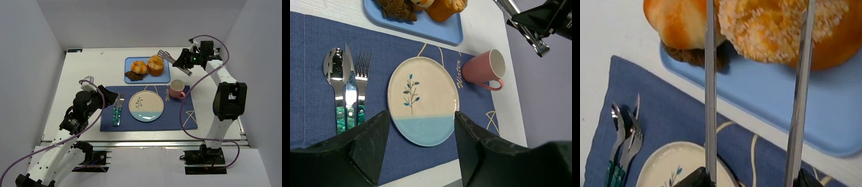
The round glazed bun at (676, 2) is located 8.5 inches from the end effector's fingertips.
